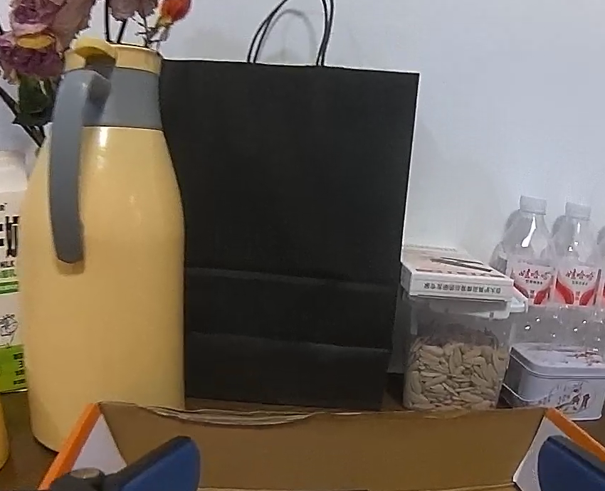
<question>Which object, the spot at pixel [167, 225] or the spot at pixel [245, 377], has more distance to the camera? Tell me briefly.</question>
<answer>The spot at pixel [245, 377] is farther.</answer>
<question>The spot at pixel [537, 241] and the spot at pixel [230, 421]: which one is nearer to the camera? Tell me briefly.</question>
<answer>The spot at pixel [230, 421] is the nearer one.</answer>
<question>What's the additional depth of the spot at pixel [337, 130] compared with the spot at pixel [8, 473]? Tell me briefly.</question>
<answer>0.149 meters.</answer>
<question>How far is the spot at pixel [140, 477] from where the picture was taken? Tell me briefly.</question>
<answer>Maybe 0.107 meters.</answer>
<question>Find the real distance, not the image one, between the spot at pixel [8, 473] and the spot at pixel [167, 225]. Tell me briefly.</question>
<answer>Close to 0.226 meters.</answer>
